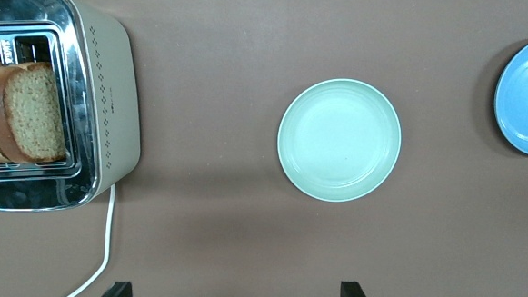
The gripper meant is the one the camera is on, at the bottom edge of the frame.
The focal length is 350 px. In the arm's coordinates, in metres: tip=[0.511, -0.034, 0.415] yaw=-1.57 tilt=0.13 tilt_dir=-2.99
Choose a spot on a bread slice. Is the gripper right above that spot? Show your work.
Bread slice: pixel (22, 102)
Spot straight below the gripper: (248, 137)
Error right in the image ≈ -0.227 m
Error up in the image ≈ 0.077 m
Image right, in the arm's axes = (cos(yaw), sin(yaw)) = (cos(-1.57), sin(-1.57)) = (0.001, -1.000)
Image up, in the arm's axes = (-sin(yaw), cos(yaw)) = (1.000, 0.001)
Move = error right · image right + error up · image up = -0.227 · (0.001, -1.000) + 0.077 · (1.000, 0.001) = (0.077, 0.227) m
Goal = tip + move = (0.511, -0.034) + (0.077, 0.227) = (0.588, 0.193) m
Length of the move = √(0.077² + 0.227²) = 0.240 m
Lined up (within 0.02 m)? 0.240 ≥ 0.02, so no
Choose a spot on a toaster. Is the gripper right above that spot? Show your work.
Toaster: pixel (22, 22)
Spot straight below the gripper: (248, 137)
Error right in the image ≈ -0.230 m
Error up in the image ≈ 0.158 m
Image right, in the arm's axes = (cos(yaw), sin(yaw)) = (cos(-1.57), sin(-1.57)) = (0.001, -1.000)
Image up, in the arm's axes = (-sin(yaw), cos(yaw)) = (1.000, 0.001)
Move = error right · image right + error up · image up = -0.230 · (0.001, -1.000) + 0.158 · (1.000, 0.001) = (0.158, 0.230) m
Goal = tip + move = (0.511, -0.034) + (0.158, 0.230) = (0.669, 0.196) m
Length of the move = √(0.158² + 0.230²) = 0.279 m
Lined up (within 0.02 m)? 0.279 ≥ 0.02, so no
